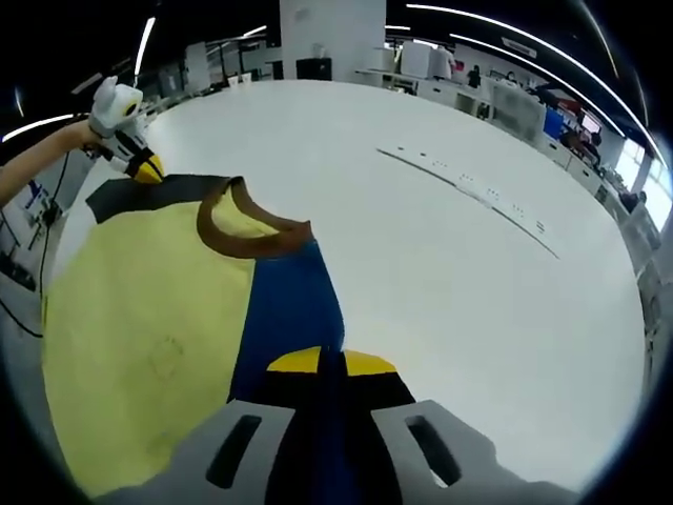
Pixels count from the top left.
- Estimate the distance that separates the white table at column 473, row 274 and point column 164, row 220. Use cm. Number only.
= 30.3
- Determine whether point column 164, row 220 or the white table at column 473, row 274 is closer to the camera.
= white table at column 473, row 274
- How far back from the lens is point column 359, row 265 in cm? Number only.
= 16.1
